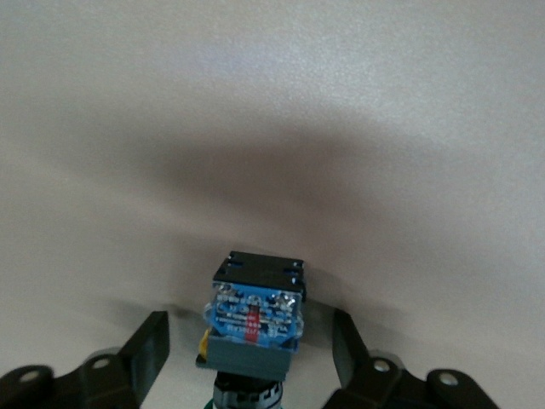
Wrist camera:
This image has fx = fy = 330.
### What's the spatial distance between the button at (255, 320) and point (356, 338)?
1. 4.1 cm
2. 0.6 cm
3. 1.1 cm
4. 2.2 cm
1. 4.1 cm

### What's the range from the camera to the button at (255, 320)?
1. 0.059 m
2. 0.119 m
2. 0.119 m

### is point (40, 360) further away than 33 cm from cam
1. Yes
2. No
2. No

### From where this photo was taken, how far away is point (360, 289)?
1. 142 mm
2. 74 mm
1. 142 mm

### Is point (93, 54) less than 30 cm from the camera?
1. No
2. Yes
2. Yes

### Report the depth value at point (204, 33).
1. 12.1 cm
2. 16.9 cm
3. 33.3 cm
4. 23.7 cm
1. 12.1 cm

